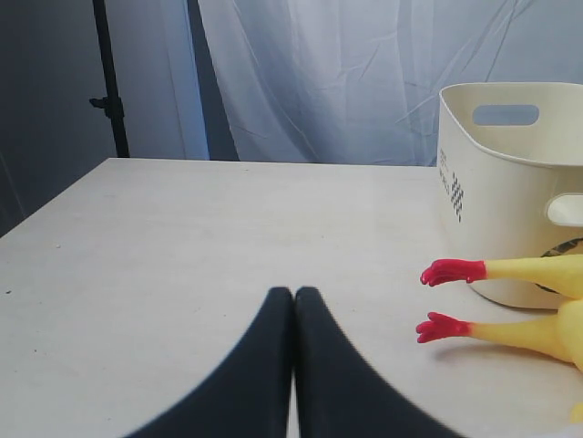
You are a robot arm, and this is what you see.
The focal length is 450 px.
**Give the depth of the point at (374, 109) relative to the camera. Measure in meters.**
0.809 meters

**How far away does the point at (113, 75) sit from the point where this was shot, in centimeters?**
78.7 centimeters

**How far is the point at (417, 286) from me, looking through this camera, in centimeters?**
43.3 centimeters

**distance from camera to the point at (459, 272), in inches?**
12.7 inches

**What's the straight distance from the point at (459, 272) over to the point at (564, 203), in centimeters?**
9.5 centimeters

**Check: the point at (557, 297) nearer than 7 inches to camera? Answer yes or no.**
no

